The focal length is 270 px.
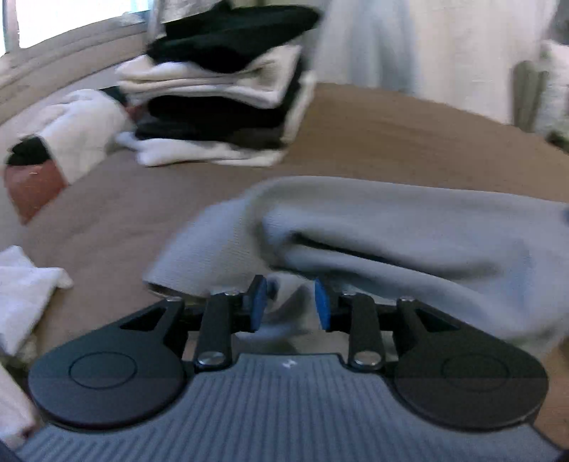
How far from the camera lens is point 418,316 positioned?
85 mm

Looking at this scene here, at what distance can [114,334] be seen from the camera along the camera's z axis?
0.211ft

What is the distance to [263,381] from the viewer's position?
0.06m

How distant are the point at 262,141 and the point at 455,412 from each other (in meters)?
0.41

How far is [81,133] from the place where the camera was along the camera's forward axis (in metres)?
0.42

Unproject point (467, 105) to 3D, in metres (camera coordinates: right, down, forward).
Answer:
(0.661, -0.468, 0.723)

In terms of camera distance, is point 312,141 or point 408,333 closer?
point 408,333

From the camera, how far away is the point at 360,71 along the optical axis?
82.0 centimetres

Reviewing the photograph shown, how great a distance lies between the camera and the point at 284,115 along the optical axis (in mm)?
389

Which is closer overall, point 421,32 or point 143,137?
point 143,137

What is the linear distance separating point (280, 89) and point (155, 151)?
23.4 centimetres

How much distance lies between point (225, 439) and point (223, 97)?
386 millimetres

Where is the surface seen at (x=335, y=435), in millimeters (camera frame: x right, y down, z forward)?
(9, 39, 39)

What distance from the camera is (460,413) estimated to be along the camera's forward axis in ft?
0.13

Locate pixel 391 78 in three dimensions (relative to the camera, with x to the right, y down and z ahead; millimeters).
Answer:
(363, -544, 769)

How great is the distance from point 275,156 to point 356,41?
715mm

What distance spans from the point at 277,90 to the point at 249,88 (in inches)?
1.68

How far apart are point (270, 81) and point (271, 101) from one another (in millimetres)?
36

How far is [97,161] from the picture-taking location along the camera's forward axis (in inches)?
18.20

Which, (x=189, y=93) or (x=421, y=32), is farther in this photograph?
(x=421, y=32)

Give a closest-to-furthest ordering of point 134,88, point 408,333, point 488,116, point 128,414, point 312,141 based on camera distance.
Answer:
point 128,414
point 408,333
point 134,88
point 312,141
point 488,116

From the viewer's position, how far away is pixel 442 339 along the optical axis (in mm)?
65

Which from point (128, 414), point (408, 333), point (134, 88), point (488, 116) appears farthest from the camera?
point (488, 116)
